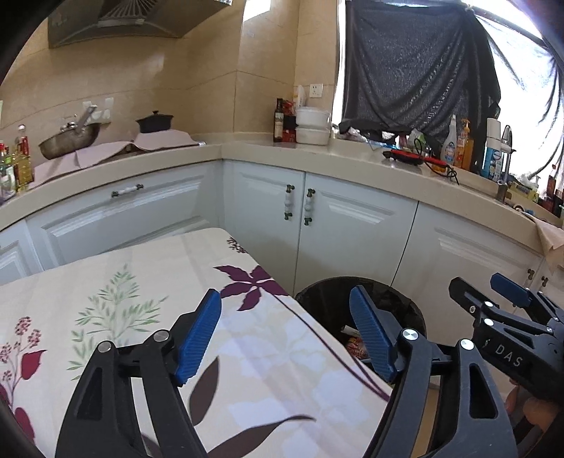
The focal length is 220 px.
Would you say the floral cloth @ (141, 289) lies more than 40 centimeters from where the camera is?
No.

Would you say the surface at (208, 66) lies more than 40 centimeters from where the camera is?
Yes.

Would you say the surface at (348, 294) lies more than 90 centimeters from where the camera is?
No.

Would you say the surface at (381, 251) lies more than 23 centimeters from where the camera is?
Yes.

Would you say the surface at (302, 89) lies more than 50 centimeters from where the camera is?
Yes.

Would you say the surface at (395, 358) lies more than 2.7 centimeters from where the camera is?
Yes.

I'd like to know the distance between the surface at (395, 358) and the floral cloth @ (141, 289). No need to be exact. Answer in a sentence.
I'd say 36 centimeters.

